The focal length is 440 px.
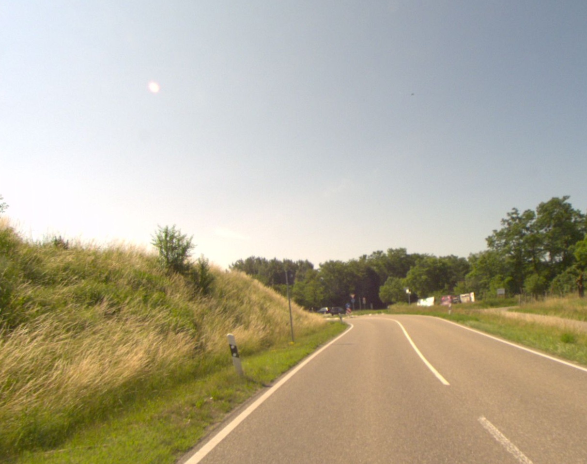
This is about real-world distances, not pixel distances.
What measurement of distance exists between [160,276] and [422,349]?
40.5 ft

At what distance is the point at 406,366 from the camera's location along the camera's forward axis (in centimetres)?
1028

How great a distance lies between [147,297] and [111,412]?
8283 millimetres

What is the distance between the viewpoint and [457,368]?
376 inches

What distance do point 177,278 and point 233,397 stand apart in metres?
14.0

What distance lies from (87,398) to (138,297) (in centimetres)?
737

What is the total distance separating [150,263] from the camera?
20.8 metres

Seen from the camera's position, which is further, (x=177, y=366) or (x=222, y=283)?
(x=222, y=283)

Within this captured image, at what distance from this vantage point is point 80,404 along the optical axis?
6.84 m

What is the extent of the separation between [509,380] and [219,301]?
16.5 metres

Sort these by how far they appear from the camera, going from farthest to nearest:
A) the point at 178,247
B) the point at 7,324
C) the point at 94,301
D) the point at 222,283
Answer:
1. the point at 222,283
2. the point at 178,247
3. the point at 94,301
4. the point at 7,324

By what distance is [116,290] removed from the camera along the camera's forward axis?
559 inches

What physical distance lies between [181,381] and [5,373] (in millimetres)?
3848

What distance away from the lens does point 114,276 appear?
15970mm

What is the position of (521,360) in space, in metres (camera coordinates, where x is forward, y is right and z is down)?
(10.30, 5.89, 3.25)

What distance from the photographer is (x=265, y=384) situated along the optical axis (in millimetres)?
8511

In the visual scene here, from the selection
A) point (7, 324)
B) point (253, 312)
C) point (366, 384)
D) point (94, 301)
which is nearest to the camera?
point (366, 384)

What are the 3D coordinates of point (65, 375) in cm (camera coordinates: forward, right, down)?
(812, -396, 257)

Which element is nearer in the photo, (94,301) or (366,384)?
(366,384)

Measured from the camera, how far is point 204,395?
8152 millimetres

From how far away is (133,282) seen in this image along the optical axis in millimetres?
15698

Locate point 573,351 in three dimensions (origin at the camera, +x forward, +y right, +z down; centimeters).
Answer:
(981, 700, 292)

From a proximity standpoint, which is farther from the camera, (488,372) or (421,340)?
(421,340)
